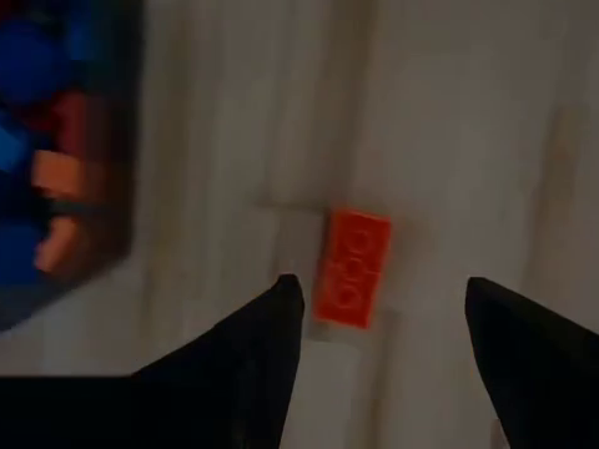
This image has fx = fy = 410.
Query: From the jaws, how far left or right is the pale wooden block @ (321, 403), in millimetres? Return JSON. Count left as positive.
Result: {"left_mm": 31}
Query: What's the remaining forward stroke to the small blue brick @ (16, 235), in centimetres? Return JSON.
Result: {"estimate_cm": 9.8}
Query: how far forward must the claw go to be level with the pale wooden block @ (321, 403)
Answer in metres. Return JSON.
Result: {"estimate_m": 0.105}
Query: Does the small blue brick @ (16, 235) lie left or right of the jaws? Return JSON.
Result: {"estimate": "left"}
